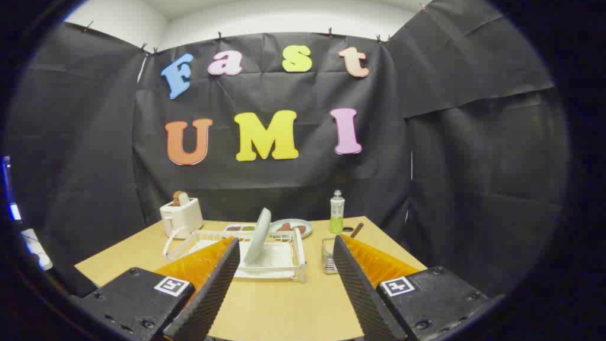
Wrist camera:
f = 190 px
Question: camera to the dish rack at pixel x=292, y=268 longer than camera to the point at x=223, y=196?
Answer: No.

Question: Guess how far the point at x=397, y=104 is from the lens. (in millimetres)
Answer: Maybe 1101 millimetres.

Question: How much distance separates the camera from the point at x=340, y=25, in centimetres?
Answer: Around 104 centimetres.

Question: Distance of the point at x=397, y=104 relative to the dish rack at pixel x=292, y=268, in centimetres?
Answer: The distance is about 123 centimetres.

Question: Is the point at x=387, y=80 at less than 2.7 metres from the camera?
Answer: Yes.

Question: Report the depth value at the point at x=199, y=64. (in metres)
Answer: Depth: 0.92 metres.

